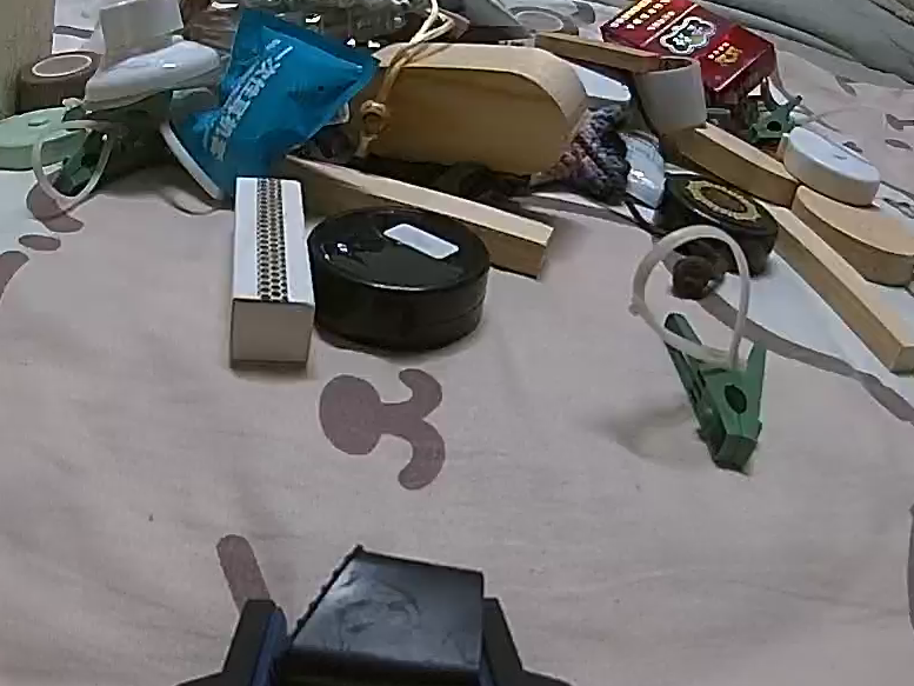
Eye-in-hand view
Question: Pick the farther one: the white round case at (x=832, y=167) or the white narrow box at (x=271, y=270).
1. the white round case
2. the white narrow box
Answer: 1. the white round case

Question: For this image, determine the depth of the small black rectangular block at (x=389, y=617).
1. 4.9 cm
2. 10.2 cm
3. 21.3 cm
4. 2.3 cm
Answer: 2. 10.2 cm

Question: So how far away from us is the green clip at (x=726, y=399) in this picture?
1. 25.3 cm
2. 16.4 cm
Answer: 2. 16.4 cm

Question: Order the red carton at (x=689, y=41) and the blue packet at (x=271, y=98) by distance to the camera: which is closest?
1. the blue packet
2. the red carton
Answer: 1. the blue packet

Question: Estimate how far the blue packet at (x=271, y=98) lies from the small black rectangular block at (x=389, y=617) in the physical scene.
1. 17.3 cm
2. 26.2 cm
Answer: 1. 17.3 cm

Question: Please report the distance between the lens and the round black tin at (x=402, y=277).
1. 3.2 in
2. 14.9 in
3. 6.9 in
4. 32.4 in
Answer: 3. 6.9 in

